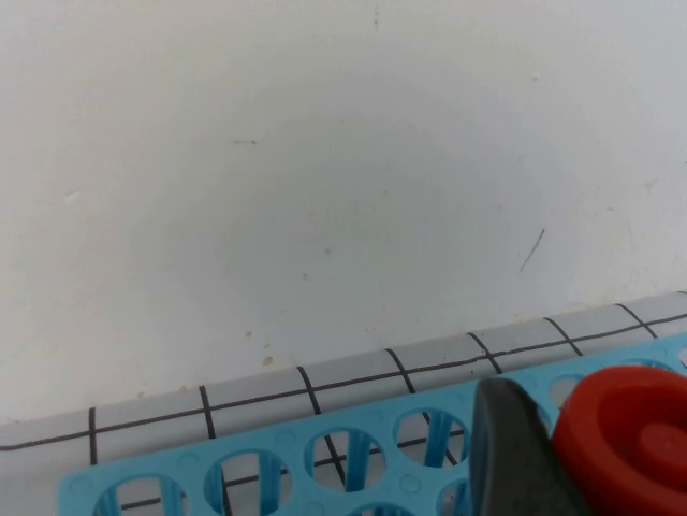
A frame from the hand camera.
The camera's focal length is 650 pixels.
The camera is separated from pixel (6,476) by 11 in.
The camera is separated from pixel (249,89) by 10 in.
The camera is separated from pixel (148,473) by 8 in.
The camera is separated from pixel (572,181) by 13 in.
The camera is separated from pixel (48,269) by 11 in.
The camera is separated from pixel (519,25) by 11 in.
The distance between the lens and pixel (28,42) is 9 in.
Going straight from pixel (6,476) to pixel (28,42) covers 7 in.
